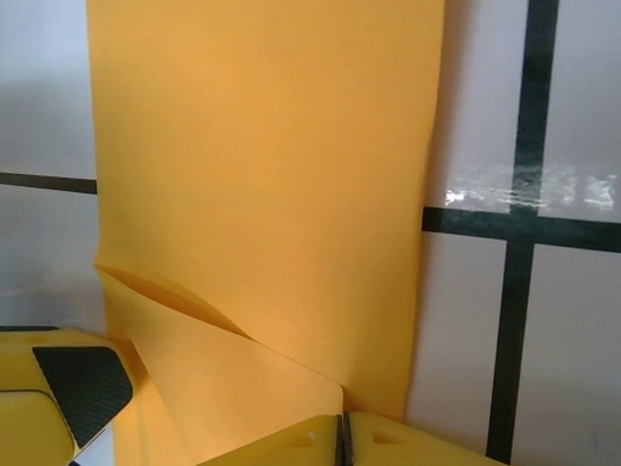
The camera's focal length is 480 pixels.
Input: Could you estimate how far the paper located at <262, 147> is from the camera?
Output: 93 mm.
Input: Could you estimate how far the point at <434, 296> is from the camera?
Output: 78 mm.
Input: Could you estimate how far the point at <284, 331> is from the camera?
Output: 97 mm.
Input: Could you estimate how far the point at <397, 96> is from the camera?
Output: 76 mm.
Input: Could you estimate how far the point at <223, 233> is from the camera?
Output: 104 mm.
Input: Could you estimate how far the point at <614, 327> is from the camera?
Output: 63 mm.
